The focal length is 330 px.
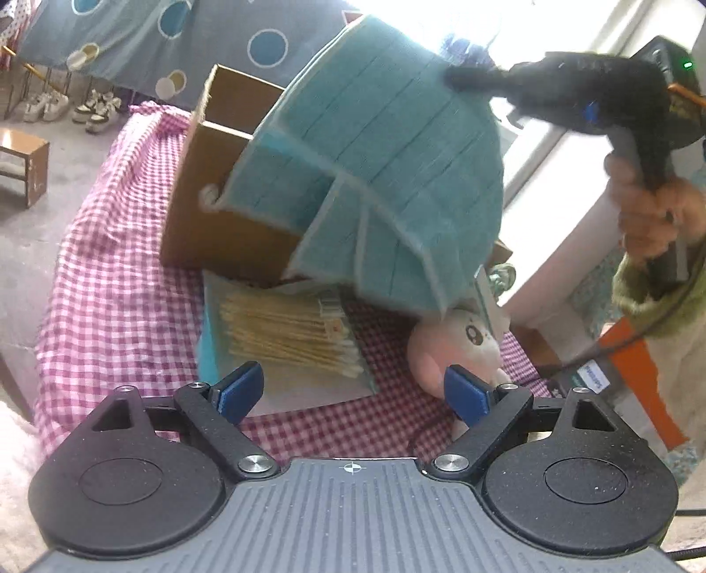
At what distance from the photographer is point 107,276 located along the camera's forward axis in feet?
0.615

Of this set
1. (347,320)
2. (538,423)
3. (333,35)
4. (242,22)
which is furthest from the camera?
(333,35)

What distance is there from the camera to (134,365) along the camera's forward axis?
0.160 meters

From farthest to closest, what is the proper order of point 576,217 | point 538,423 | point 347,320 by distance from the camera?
point 576,217 → point 347,320 → point 538,423

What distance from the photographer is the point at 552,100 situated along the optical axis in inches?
5.50

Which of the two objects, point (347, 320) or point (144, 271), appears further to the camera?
point (347, 320)

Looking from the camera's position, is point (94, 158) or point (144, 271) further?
point (94, 158)

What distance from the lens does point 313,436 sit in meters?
0.198

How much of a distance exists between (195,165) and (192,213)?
0.037m

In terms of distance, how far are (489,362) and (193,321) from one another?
23.8cm

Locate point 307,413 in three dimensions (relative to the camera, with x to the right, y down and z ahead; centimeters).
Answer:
(-3.1, 8.2, 20.8)

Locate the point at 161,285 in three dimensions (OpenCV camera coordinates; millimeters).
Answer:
(-140, -4, 211)

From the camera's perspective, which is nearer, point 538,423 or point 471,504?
point 471,504

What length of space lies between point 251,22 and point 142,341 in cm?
171.5

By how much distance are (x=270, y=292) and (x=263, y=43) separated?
5.419 ft

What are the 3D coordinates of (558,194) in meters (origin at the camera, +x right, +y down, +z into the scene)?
(0.725, -0.342, 0.982)

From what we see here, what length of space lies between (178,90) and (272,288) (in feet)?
5.463

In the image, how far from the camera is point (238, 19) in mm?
1128

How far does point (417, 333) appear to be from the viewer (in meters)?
0.277

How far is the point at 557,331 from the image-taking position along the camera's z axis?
1.339m

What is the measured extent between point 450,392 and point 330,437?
0.109m

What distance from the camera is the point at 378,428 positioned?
0.231m

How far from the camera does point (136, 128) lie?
0.297 meters
